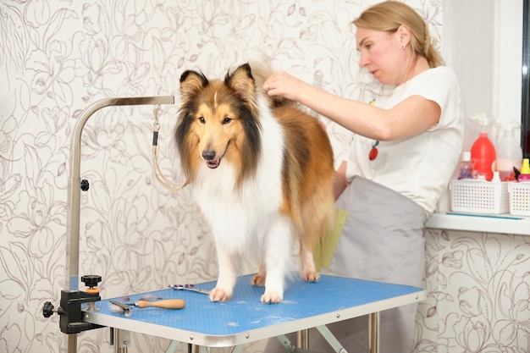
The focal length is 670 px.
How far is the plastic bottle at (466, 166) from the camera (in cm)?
265.2
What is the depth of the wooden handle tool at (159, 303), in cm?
175.5
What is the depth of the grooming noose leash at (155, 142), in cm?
187.9
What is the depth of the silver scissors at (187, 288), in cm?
204.3
